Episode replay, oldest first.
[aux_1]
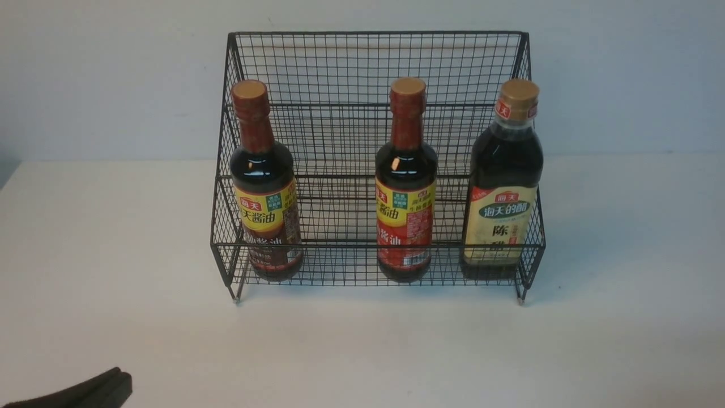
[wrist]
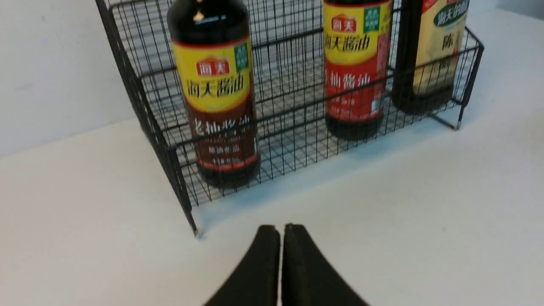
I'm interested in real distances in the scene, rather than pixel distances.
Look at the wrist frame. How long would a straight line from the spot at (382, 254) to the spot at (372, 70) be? 0.176m
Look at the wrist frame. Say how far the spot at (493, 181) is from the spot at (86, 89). 0.528m
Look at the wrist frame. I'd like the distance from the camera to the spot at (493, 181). 0.421m
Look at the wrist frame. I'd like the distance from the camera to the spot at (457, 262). 0.343m
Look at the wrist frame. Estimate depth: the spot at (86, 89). 0.537m
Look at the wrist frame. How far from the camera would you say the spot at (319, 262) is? 0.091m
